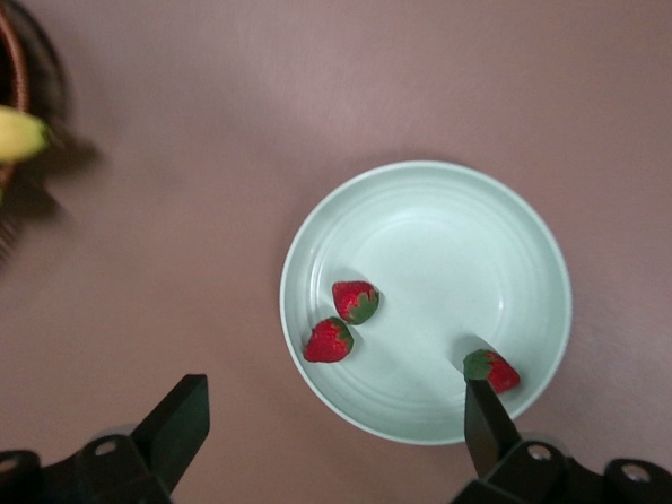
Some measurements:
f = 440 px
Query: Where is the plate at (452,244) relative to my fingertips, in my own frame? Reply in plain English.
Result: 7.2 cm to the right, 4.4 cm up and 15.3 cm forward, relative to the hand.
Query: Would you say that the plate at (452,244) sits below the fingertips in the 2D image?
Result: No.
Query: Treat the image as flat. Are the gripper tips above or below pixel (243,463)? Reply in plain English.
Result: The gripper tips appear above pixel (243,463) in the image.
